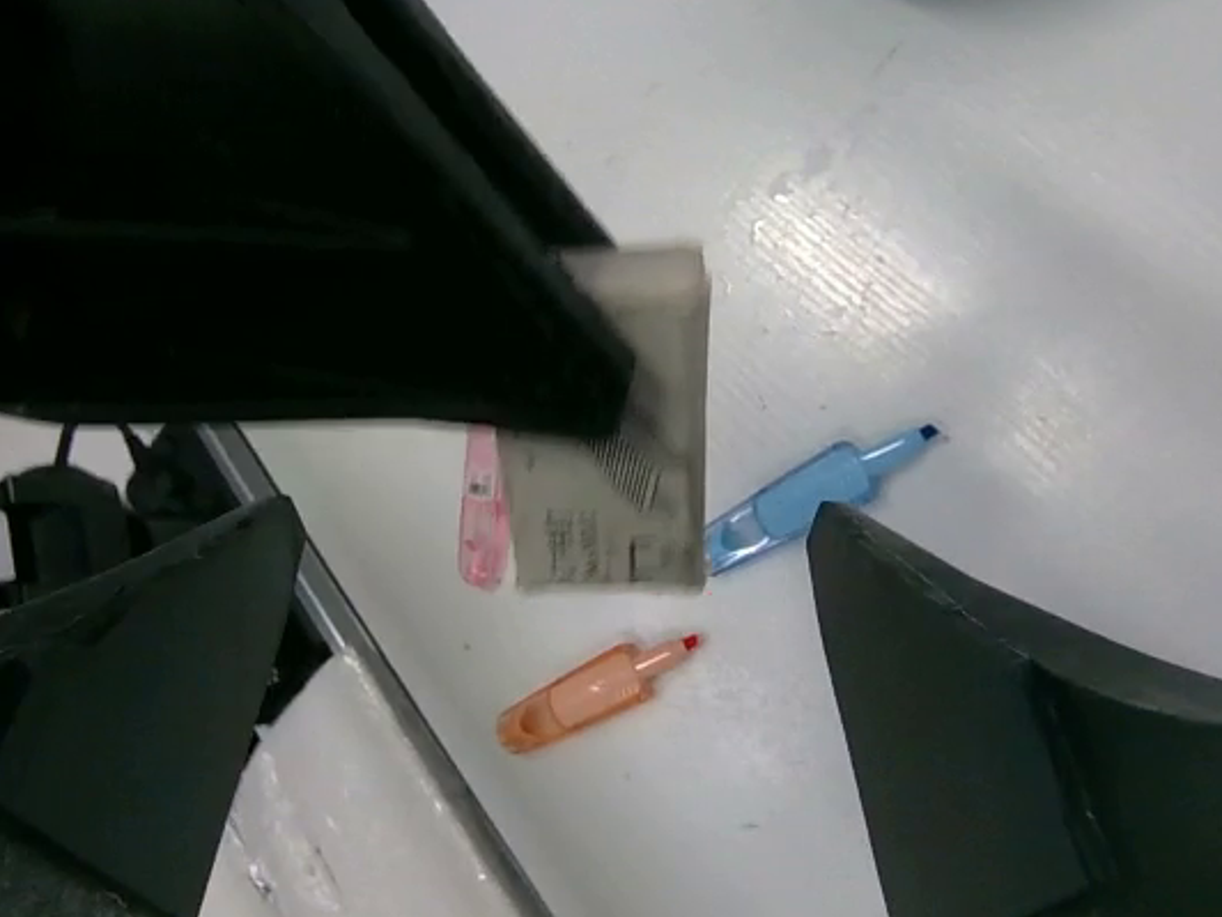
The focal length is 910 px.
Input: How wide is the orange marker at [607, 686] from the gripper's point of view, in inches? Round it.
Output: I'd put it at 1in.
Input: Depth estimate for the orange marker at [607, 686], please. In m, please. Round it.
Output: Close to 0.40m.
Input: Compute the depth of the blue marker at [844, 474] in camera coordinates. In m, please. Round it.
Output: The camera is 0.36m from the blue marker at [844, 474].
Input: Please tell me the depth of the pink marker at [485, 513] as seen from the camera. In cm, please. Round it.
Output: Approximately 45cm.
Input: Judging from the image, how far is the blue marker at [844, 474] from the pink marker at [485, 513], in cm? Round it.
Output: 18cm
